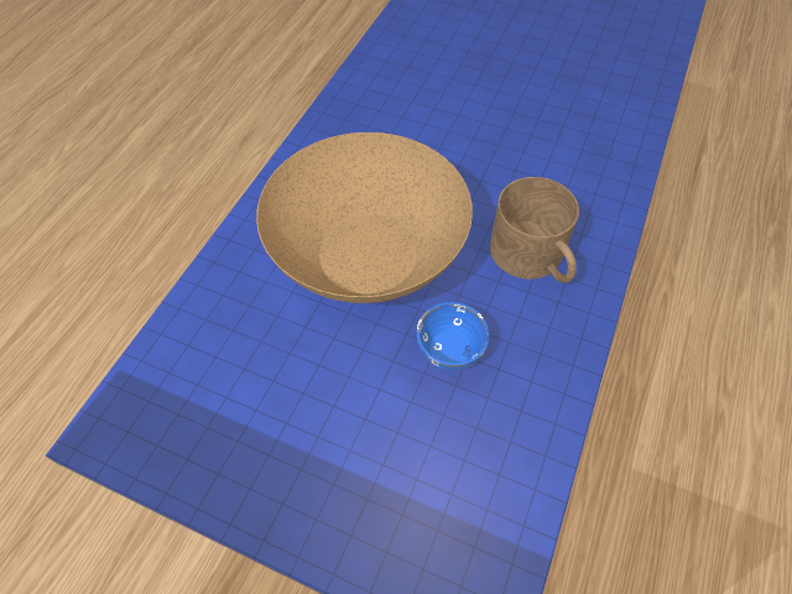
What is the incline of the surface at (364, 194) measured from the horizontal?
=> 47 deg.
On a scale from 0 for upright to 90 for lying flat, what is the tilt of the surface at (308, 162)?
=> 24 deg.
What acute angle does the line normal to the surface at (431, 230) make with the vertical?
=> 48 deg.
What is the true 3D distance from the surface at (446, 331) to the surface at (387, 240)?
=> 16 centimetres.
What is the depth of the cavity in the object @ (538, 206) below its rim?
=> 8 centimetres.
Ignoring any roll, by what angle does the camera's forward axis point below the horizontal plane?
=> 57 deg.
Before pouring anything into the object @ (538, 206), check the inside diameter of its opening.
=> 9 centimetres.
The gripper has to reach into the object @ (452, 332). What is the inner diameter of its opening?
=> 8 centimetres.
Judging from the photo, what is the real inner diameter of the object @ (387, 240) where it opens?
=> 25 centimetres.
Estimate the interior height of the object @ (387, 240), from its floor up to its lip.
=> 9 centimetres.
